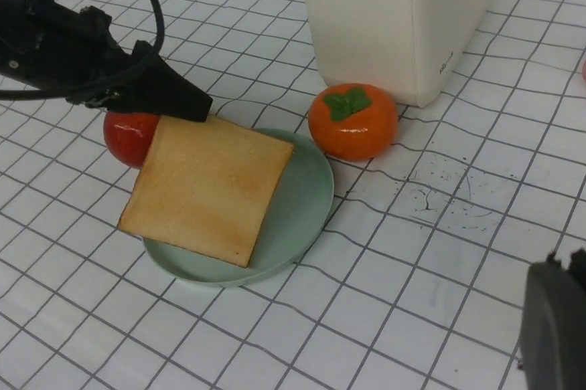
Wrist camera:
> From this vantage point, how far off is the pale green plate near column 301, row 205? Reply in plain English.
22.4 inches or so.
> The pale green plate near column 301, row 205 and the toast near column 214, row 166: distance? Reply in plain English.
Estimated: 3.8 inches.
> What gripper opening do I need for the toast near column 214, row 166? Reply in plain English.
4.3 inches or so.
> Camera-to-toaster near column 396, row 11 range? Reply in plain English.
The depth is 20.8 inches.
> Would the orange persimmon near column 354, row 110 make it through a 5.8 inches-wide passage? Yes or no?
Yes
